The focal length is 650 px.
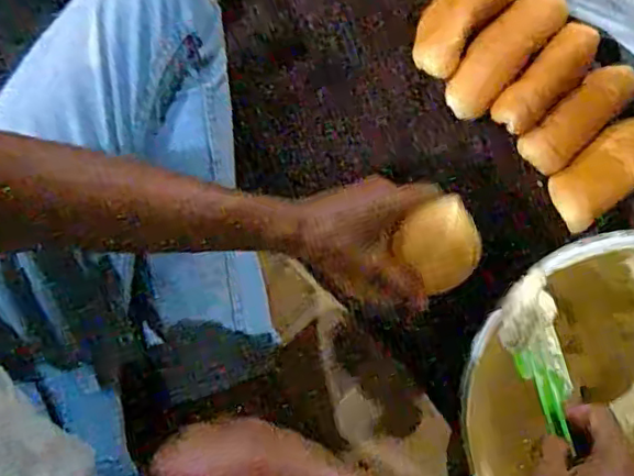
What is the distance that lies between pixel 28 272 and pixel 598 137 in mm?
513

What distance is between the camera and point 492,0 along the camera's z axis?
25.50 inches

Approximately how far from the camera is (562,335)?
2.124ft

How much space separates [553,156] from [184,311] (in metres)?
0.38

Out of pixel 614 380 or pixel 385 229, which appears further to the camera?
pixel 614 380

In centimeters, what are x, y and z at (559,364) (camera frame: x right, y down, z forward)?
(17.7, 9.2, 45.3)

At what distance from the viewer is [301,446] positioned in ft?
1.90

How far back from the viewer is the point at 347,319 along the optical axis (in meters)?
0.63

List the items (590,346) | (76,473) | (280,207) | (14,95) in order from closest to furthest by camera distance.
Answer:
(76,473) → (280,207) → (14,95) → (590,346)

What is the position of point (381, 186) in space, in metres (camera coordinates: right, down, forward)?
(0.054, -0.041, 0.520)

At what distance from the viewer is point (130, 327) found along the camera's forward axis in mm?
587

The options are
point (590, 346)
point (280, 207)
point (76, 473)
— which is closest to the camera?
point (76, 473)

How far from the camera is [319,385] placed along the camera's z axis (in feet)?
1.99

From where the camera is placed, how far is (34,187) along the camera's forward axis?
0.45m

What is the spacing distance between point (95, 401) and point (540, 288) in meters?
0.34

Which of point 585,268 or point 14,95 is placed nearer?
point 14,95

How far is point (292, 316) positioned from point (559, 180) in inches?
11.43

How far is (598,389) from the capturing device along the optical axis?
60.6cm

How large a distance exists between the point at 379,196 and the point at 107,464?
27.8 cm

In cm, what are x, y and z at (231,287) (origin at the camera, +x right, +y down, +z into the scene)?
(-7.2, 4.4, 60.6)

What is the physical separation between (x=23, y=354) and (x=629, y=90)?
0.59m

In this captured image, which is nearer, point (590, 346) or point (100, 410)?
point (100, 410)

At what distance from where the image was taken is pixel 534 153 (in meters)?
0.62
